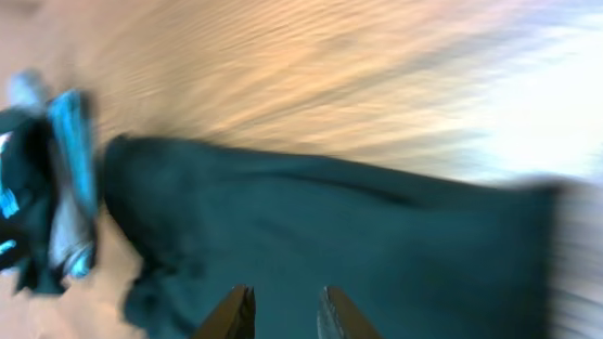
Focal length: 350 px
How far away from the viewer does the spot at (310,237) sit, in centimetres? 21.7 cm.
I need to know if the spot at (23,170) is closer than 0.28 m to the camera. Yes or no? No.
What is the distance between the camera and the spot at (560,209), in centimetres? It's 14.2 cm away.
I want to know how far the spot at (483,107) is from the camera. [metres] Estimated at 0.159 m.
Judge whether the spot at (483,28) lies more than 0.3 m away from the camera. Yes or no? No.
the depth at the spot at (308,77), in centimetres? 22.6 cm, roughly.
